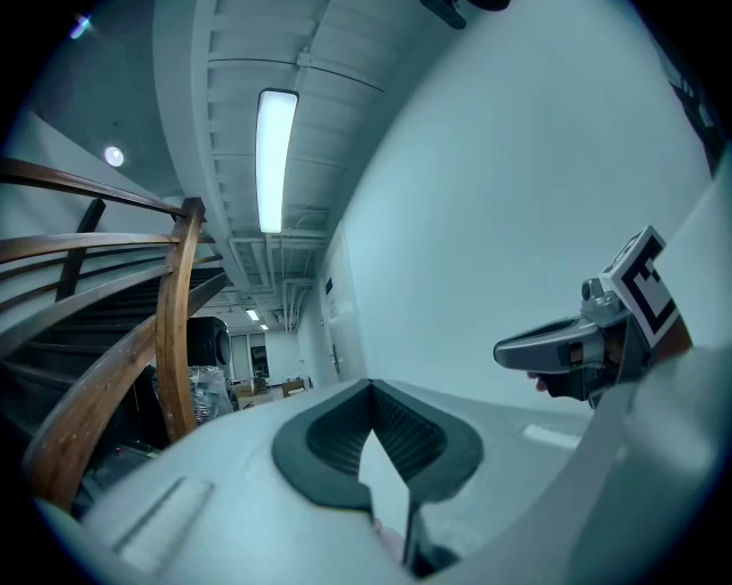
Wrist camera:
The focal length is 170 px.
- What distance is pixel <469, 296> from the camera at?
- 18.9 inches
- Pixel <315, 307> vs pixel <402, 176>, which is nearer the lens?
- pixel <402, 176>
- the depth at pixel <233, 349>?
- 132.7 inches
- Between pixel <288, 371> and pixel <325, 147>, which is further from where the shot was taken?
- pixel <288, 371>
